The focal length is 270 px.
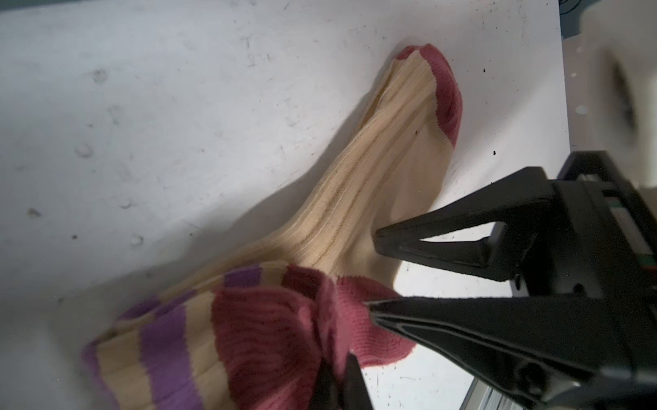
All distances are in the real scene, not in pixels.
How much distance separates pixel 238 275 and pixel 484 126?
243mm

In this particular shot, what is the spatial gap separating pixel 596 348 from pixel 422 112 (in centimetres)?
13.4

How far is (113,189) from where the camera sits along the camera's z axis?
0.279 feet

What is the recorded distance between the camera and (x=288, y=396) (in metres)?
0.09

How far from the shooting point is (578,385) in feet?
0.26

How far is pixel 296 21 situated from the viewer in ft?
0.40

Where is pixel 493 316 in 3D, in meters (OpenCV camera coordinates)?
(0.057, 0.036, 0.091)

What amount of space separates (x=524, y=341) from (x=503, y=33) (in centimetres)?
29.3

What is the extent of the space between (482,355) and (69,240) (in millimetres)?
155

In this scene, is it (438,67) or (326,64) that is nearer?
(326,64)

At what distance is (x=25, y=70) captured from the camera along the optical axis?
0.07 m

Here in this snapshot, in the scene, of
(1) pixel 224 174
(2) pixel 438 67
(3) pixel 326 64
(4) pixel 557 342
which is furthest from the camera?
(2) pixel 438 67

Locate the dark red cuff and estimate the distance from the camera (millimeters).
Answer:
[269, 323], 91 millimeters

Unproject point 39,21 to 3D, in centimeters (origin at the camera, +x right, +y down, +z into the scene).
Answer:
(-7.5, -4.5, 7.5)

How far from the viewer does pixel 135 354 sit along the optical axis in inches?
3.07

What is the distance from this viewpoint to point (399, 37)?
0.542 ft

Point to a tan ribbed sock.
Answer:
(370, 175)

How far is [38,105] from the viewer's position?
0.247 feet

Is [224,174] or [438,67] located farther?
[438,67]
